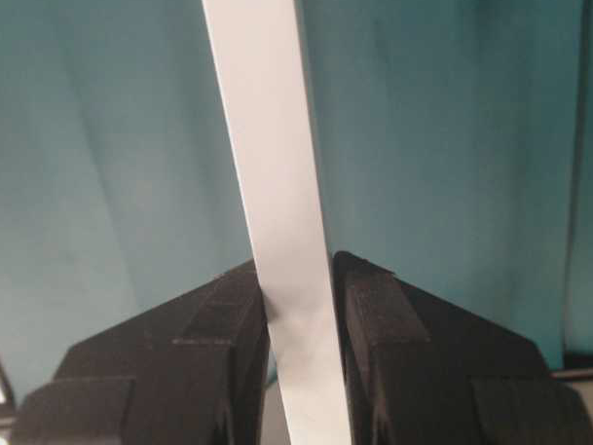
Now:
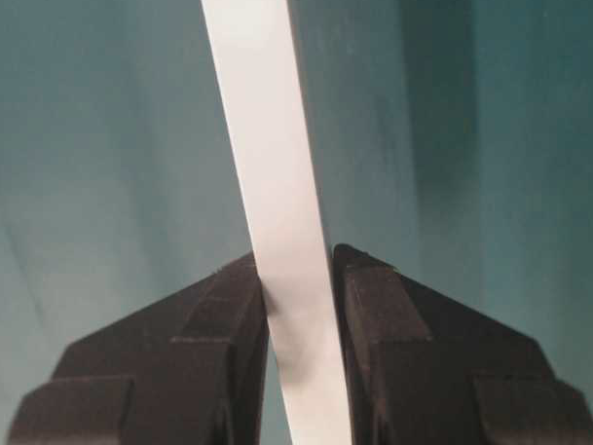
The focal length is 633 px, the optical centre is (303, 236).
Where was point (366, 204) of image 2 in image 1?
[371, 133]
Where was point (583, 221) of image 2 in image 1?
[535, 147]
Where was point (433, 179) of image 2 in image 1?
[422, 113]
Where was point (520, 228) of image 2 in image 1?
[488, 153]
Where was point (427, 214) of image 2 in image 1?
[417, 141]
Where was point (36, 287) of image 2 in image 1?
[116, 197]
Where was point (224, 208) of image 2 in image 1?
hidden
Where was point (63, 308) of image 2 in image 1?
[136, 214]
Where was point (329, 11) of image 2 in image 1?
out of view
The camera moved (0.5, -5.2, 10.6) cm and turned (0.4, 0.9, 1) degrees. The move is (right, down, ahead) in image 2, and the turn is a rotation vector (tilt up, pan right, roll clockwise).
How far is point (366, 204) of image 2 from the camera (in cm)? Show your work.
In image 1: (371, 133)
Lens distortion: small
Without the rotation = (371, 133) rotated by (-0.4, -0.9, -1) degrees = (359, 137)
Shift in y = 137 − 204 = -67 px
Pixels from centre = 137 − 236 = -99 px
Depth = (focal length × move down − pixels from centre × move ahead) ÷ shift = (633 × (-5.2) − (-99) × 10.6) ÷ (-67) = (-3291.6 − (-1049.4)) ÷ (-67) = -2242.2 ÷ (-67) = 33.5 cm
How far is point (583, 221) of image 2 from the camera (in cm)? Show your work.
In image 1: (535, 147)
Lens distortion: small
Without the rotation = (535, 147) rotated by (-0.4, -0.9, -1) degrees = (522, 148)
Shift in y = 148 − 221 = -73 px
Pixels from centre = 148 − 236 = -88 px
Depth = (focal length × move down − pixels from centre × move ahead) ÷ shift = (633 × (-5.2) − (-88) × 10.6) ÷ (-73) = (-3291.6 − (-932.8)) ÷ (-73) = -2358.8 ÷ (-73) = 32.3 cm
